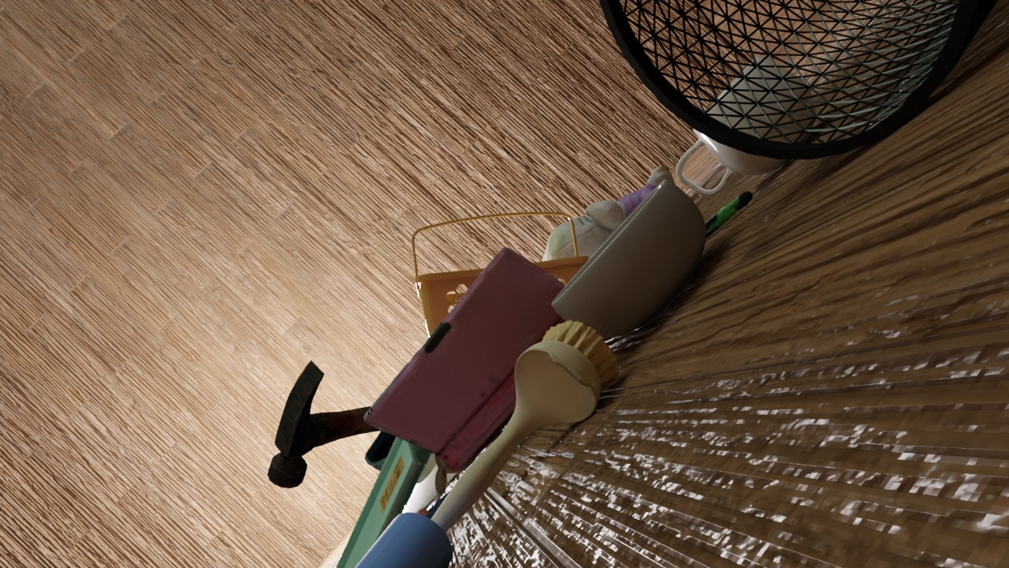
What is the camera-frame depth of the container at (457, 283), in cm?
80.2
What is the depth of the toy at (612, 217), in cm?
98.8
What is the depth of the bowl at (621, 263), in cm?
55.2
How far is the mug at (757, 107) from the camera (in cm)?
60.4
